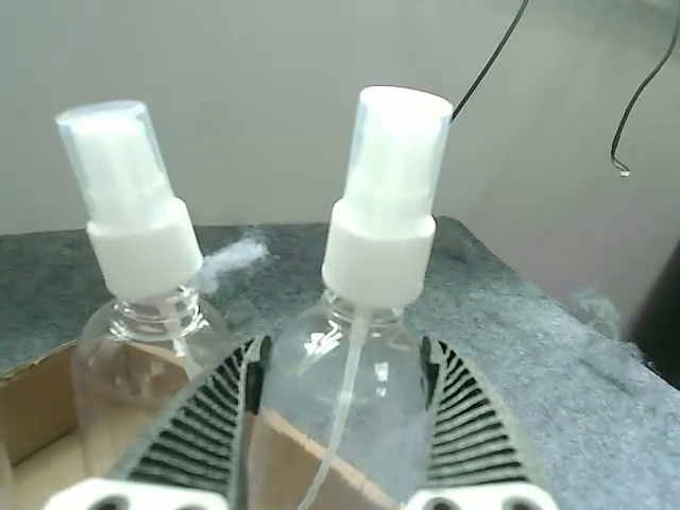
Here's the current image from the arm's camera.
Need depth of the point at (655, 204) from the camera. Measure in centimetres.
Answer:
63.7 cm
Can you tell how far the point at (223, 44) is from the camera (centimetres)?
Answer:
31.0 cm
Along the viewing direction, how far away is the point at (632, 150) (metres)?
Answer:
0.549 m
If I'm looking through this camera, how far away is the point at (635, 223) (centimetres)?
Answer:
64.1 cm
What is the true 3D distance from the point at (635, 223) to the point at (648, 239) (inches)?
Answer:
2.4 in
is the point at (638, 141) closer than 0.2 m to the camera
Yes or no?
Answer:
no
